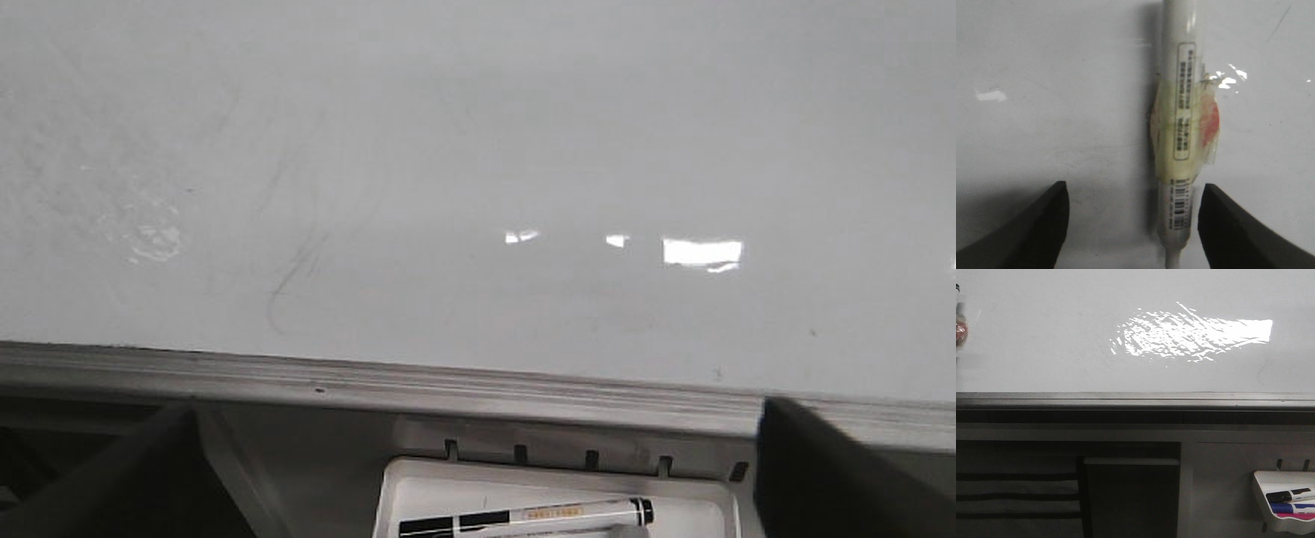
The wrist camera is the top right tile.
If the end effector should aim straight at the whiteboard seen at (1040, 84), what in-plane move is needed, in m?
0.041 to the left / 0.045 up
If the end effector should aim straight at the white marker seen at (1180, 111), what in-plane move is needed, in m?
0.017 to the right / 0.040 up
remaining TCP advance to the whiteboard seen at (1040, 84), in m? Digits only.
0.023
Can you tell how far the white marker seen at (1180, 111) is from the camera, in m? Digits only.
0.100
